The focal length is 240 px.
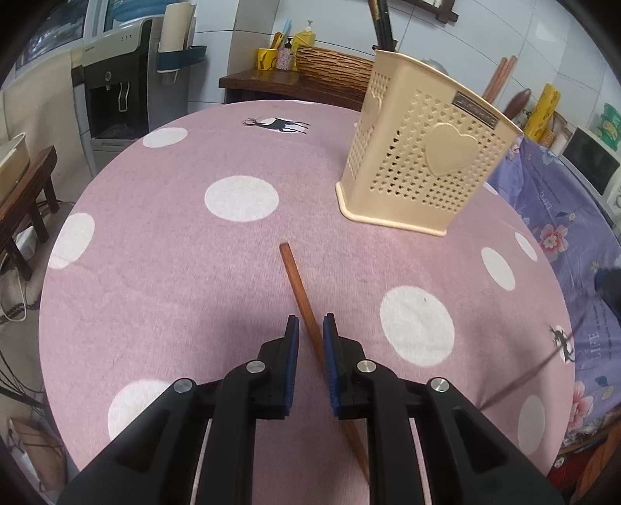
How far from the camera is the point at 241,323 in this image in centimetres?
13.9

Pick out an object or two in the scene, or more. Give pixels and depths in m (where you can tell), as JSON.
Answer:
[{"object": "water dispenser", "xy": [116, 85]}, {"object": "brown wooden stick", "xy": [300, 291], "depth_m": 0.158}, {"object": "wooden bench", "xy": [27, 186]}]

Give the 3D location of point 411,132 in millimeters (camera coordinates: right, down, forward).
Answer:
(75, -95, 147)

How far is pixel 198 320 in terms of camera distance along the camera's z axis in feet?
0.434

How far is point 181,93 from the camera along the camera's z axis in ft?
2.007

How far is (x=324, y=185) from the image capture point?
247 mm

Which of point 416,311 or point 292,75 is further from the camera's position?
point 292,75

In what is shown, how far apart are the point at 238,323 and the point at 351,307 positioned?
78 millimetres

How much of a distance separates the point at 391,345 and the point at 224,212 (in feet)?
0.555

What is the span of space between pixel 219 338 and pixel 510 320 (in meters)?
0.286

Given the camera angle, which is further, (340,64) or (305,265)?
(340,64)

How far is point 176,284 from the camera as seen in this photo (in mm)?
143

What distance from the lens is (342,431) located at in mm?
110

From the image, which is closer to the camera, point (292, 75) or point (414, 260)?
point (414, 260)

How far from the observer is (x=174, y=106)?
0.617 m

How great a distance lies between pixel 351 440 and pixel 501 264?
29.0 centimetres

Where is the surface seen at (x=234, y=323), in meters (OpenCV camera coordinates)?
(-0.047, 0.039, 0.137)

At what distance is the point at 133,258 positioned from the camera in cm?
14.5
